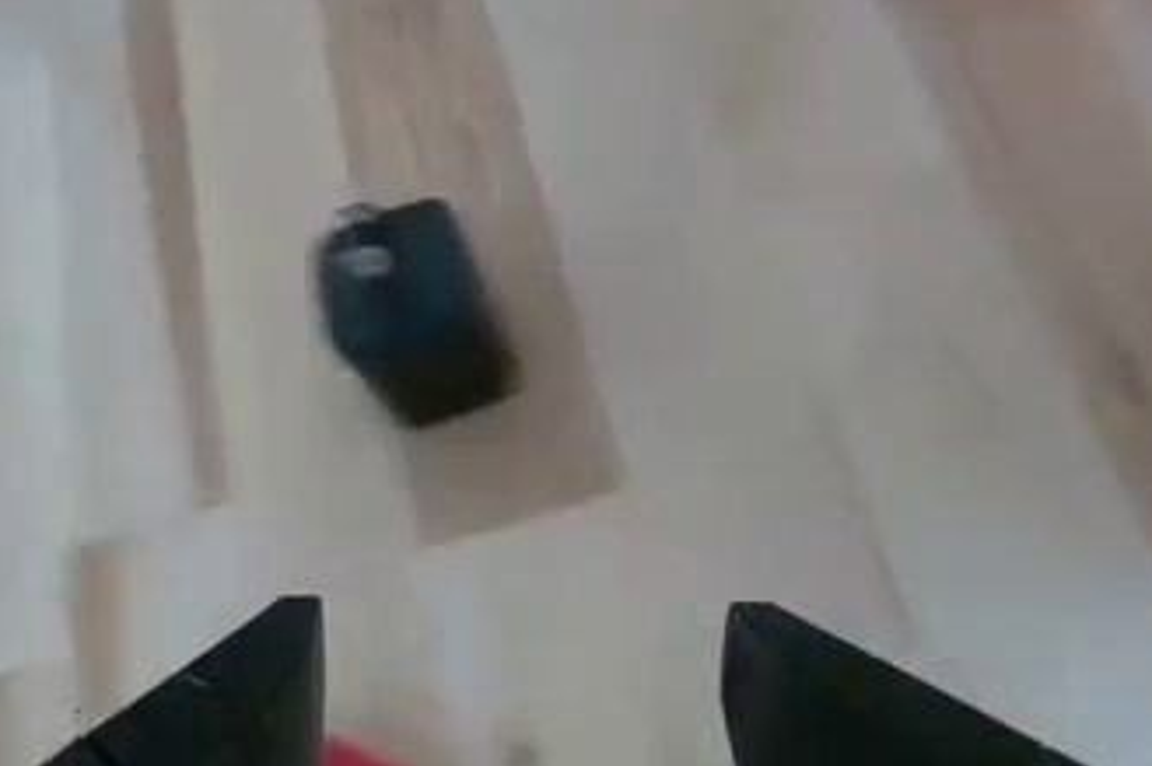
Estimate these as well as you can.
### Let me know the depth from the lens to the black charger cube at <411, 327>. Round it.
23 cm

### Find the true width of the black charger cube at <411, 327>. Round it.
3 cm

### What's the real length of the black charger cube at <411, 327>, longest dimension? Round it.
5 cm

